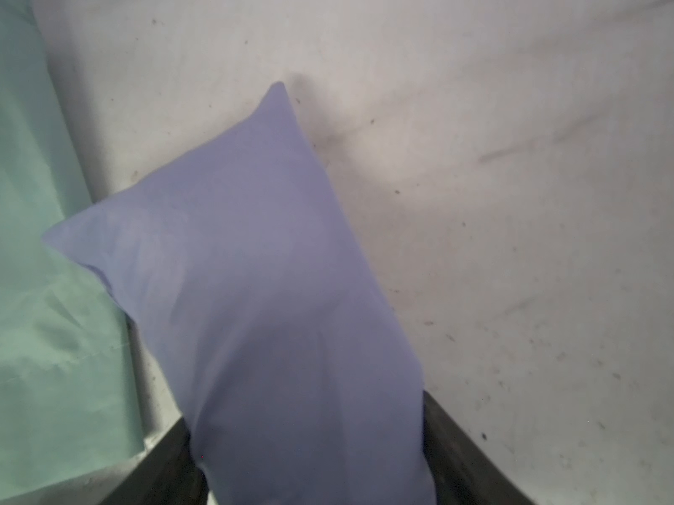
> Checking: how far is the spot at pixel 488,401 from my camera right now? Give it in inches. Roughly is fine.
4 in
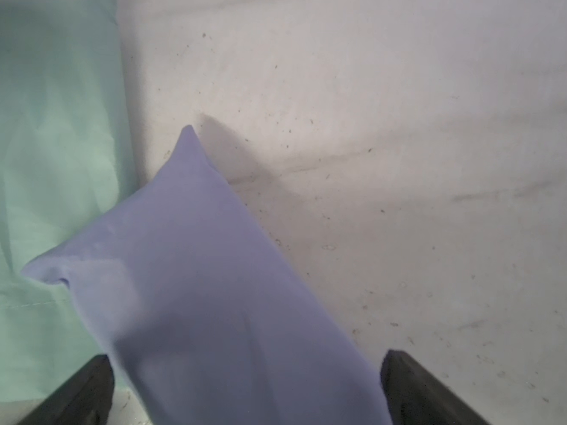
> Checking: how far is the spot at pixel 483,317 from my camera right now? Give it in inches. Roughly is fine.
6 in
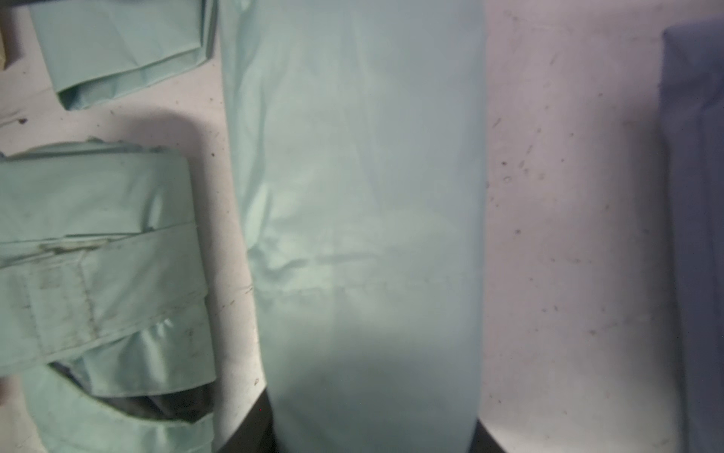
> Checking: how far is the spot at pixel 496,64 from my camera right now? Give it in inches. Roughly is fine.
4 in
